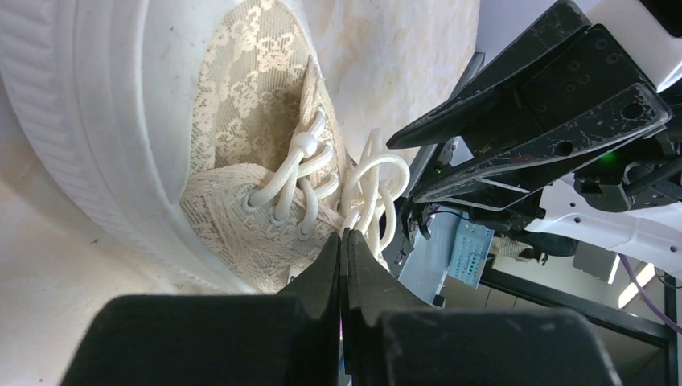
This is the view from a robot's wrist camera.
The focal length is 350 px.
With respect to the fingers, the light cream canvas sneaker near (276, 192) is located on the left.
